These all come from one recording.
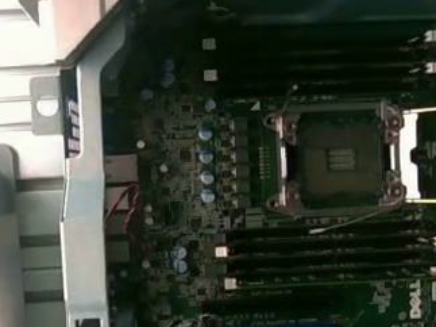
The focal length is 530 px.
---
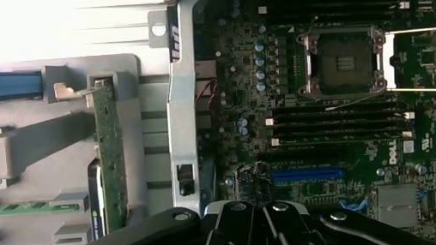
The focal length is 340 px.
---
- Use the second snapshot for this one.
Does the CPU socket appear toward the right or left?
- Right
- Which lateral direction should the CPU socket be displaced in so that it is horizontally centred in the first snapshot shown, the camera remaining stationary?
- Left
